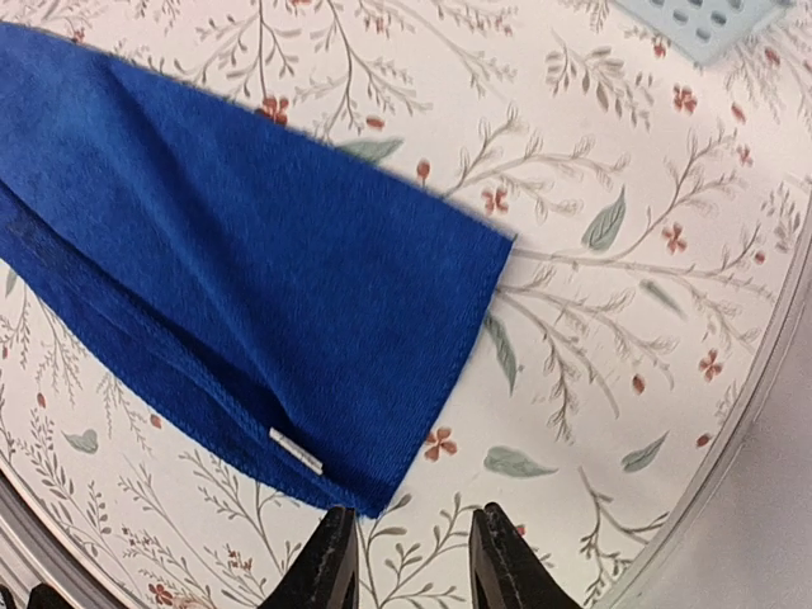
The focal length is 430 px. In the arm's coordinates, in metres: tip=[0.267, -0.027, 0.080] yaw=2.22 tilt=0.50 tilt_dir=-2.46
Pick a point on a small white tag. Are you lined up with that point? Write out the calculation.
Small white tag: pixel (286, 443)
Going straight down, the gripper lands at: (416, 443)
Gap right in the image ≈ -0.054 m
Gap up in the image ≈ 0.000 m
Image right, in the arm's axes = (cos(yaw), sin(yaw)) = (cos(2.22), sin(2.22)) = (-0.605, 0.797)
Image up, in the arm's axes = (-sin(yaw), cos(yaw)) = (-0.797, -0.605)
Move = gap right · image right + gap up · image up = -0.054 · (-0.605, 0.797) + 0.000 · (-0.797, -0.605) = (0.033, -0.043) m
New position = tip + move = (0.267, -0.027) + (0.033, -0.043) = (0.300, -0.070) m
Length of the move = √(0.033² + (-0.043)²) = 0.054 m
Lined up (within 0.02 m)? 0.054 ≥ 0.02, so no
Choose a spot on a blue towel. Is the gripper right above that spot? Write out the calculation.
Blue towel: pixel (267, 284)
Going straight down, the gripper lands at: (416, 443)
Gap right in the image ≈ -0.060 m
Gap up in the image ≈ 0.065 m
Image right, in the arm's axes = (cos(yaw), sin(yaw)) = (cos(2.22), sin(2.22)) = (-0.605, 0.797)
Image up, in the arm's axes = (-sin(yaw), cos(yaw)) = (-0.797, -0.605)
Move = gap right · image right + gap up · image up = -0.060 · (-0.605, 0.797) + 0.065 · (-0.797, -0.605) = (-0.016, -0.087) m
New position = tip + move = (0.267, -0.027) + (-0.016, -0.087) = (0.251, -0.114) m
Length of the move = √((-0.016)² + (-0.087)²) = 0.088 m
Lined up (within 0.02 m)? 0.088 ≥ 0.02, so no
